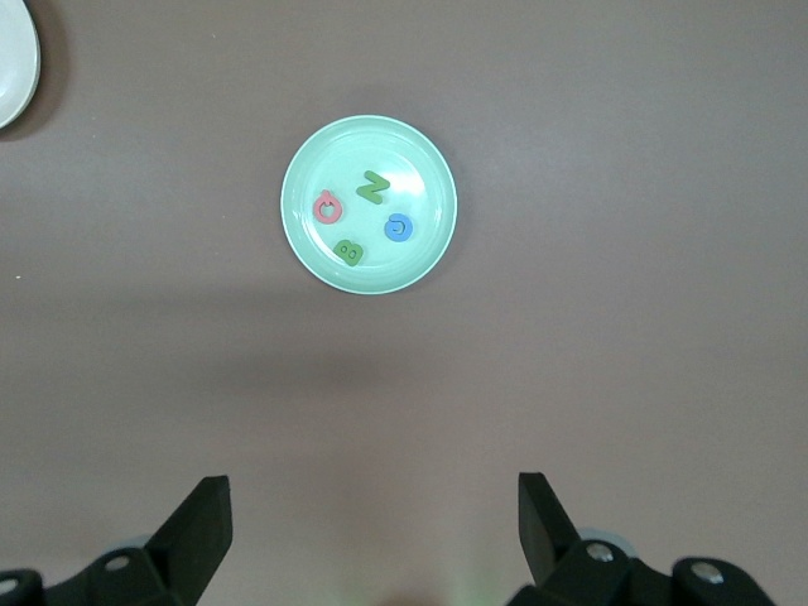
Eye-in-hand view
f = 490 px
The width across the mint green plate works out to 198 mm.
The camera sees the mint green plate at a depth of 567 mm.
